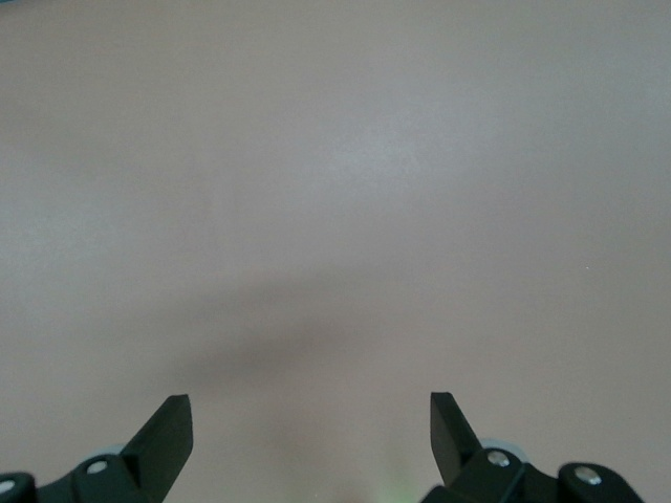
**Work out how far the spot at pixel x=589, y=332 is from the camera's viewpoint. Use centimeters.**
66.3cm

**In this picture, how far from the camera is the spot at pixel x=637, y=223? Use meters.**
0.640m

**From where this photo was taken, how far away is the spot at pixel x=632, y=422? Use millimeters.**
682mm

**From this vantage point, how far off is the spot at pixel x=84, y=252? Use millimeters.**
648mm

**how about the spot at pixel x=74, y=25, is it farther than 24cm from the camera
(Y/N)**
Y

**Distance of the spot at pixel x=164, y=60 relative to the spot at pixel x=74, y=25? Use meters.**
0.141m

